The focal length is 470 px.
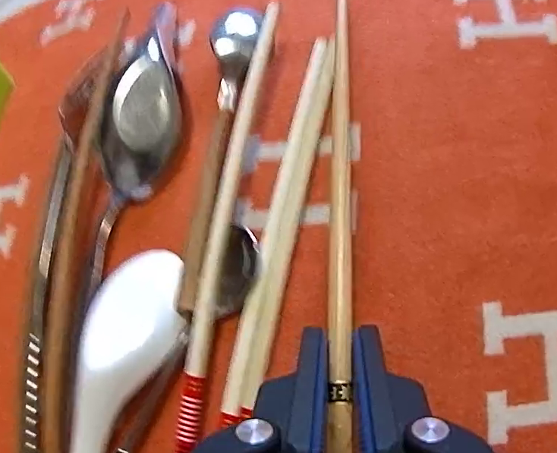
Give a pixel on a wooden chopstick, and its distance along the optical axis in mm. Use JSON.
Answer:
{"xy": [340, 167], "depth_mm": 156}

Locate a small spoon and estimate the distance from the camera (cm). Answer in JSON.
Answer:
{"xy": [235, 37], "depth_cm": 19.5}

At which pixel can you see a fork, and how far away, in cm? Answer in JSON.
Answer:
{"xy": [75, 97], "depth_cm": 21.9}

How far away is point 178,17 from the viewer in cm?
23.1

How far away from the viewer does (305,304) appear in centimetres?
15.4

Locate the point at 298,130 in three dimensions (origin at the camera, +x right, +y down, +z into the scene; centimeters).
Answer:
(0.7, -3.6, 17.5)

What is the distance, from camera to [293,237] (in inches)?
6.36

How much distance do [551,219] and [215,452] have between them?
127 millimetres

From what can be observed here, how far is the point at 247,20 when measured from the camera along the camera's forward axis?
20.0 centimetres

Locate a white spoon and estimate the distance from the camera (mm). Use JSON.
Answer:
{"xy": [124, 333], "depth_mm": 154}

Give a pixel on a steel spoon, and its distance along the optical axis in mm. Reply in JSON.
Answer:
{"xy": [145, 120], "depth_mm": 184}

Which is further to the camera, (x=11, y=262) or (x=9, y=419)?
(x=11, y=262)

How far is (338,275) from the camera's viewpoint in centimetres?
13.7

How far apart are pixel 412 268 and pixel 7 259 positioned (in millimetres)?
194

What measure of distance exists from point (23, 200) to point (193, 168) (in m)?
0.106

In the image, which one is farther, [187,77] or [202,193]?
[187,77]

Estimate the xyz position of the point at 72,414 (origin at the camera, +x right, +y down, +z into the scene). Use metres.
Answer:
(-0.085, 0.075, 0.164)

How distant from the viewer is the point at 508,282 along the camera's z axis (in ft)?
0.441

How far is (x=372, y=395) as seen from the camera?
0.287 ft

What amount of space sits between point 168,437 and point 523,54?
0.201 meters

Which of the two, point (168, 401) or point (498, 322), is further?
point (168, 401)

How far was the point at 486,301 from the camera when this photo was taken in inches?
5.32
